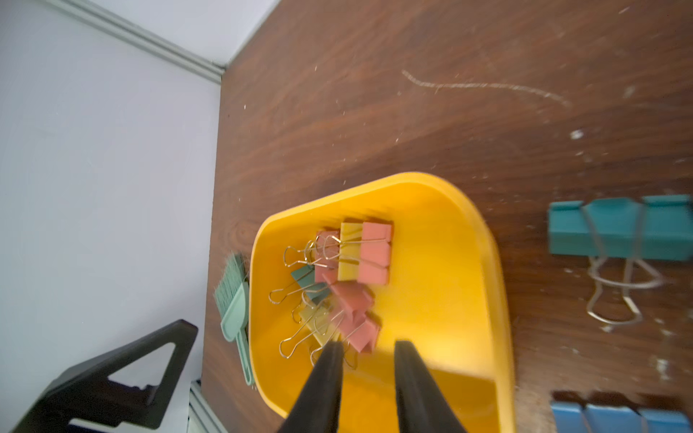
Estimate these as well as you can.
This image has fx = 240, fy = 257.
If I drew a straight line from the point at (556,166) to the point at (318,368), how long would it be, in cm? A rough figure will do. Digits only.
17
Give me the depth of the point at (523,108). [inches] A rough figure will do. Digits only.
7
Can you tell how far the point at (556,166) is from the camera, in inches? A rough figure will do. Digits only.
6
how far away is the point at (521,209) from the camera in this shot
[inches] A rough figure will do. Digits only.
6
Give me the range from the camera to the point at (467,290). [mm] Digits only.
175
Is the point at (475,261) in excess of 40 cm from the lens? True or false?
false
